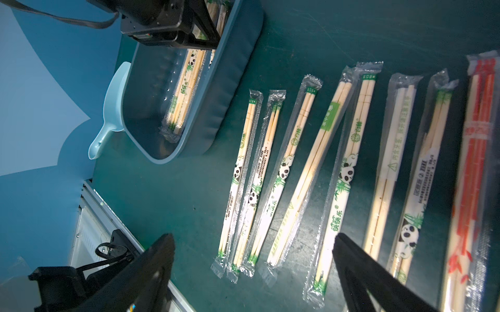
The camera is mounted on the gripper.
How far ahead along the tool axis is the solid green label at pixel 334,106 from the TCP? (Unit: centimeters) Roughly is fine.
Answer:
about 11 centimetres
Left of the end effector or right of it, where's the solid green label at pixel 334,106?
Answer:
right
